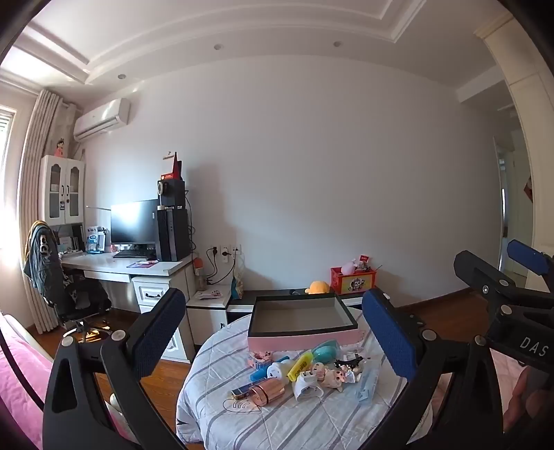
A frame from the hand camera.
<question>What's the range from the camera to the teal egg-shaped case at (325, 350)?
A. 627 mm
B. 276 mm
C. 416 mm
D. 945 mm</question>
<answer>C</answer>
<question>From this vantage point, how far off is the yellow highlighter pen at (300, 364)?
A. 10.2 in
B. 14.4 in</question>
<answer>B</answer>
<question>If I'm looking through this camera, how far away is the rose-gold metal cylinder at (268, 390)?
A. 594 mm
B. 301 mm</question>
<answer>B</answer>
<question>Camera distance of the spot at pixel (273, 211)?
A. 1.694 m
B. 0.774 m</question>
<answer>A</answer>
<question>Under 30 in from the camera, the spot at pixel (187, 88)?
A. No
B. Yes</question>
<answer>A</answer>
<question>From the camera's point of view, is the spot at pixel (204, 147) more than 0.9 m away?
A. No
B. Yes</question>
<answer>B</answer>
